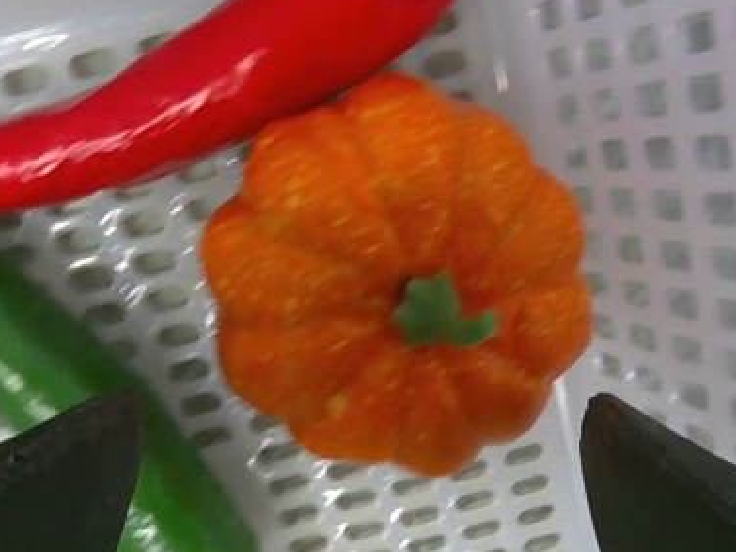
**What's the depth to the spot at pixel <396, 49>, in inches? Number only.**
6

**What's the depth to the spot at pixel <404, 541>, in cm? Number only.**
21

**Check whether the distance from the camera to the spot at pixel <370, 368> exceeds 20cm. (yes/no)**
No.

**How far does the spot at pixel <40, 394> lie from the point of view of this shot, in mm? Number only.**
165

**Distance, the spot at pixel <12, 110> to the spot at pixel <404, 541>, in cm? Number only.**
15

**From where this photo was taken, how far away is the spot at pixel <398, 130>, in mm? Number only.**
137

